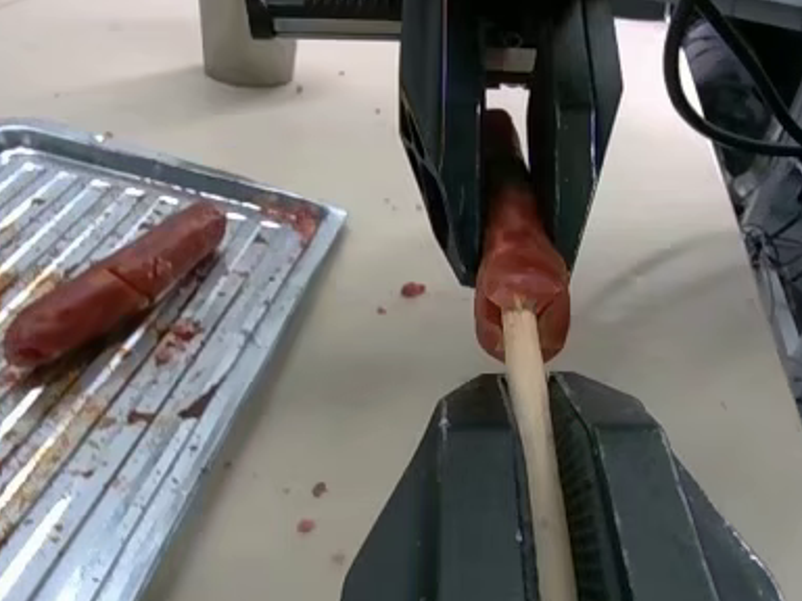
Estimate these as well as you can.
**Question:** Quick check: width of the sausage at <120, 286>?
**Answer:** 1.8 cm.

**Question:** The sausage at <120, 286> is how far from the camera?
(A) 12.6 cm
(B) 24.0 cm
(C) 3.5 cm
(D) 6.6 cm
**Answer:** B

